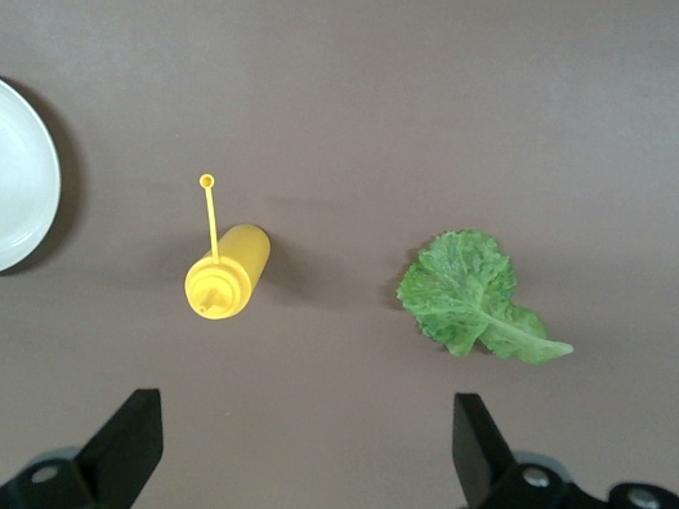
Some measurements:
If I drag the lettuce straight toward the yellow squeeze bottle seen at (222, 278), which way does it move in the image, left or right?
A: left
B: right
A
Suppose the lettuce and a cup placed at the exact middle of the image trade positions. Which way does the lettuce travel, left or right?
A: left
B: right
A
